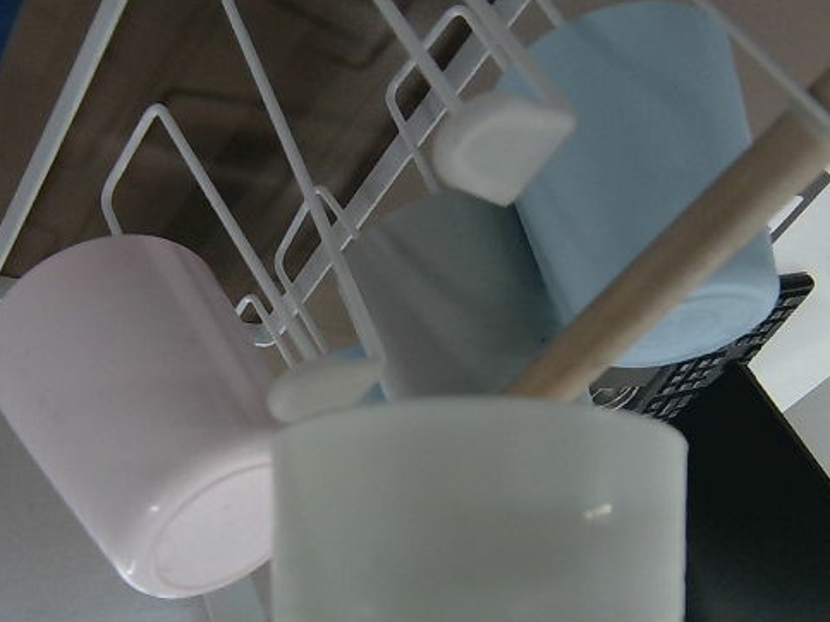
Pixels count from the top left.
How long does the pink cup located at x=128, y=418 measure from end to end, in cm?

~10.1 cm.

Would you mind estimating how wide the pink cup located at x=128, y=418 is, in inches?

~2.5 in.

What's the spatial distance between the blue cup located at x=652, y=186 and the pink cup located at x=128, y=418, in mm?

~142 mm.

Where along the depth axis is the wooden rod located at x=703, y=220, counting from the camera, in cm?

~15.8 cm.

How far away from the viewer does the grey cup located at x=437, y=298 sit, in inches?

~9.3 in.

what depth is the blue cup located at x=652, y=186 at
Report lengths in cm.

~20.2 cm.

